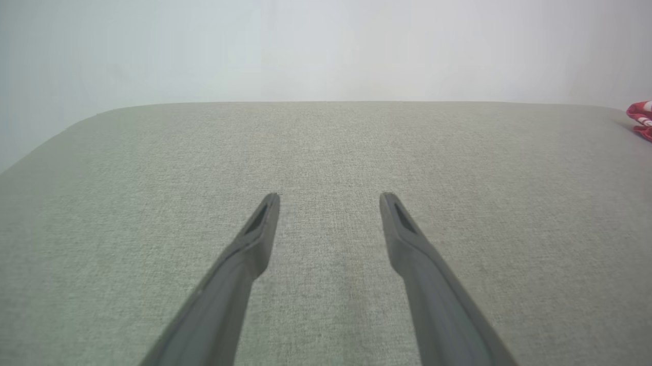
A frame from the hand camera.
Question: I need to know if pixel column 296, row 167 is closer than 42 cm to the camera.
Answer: yes

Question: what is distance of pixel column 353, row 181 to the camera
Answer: 23.5 cm

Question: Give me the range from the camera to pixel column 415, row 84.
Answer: 59.0 cm

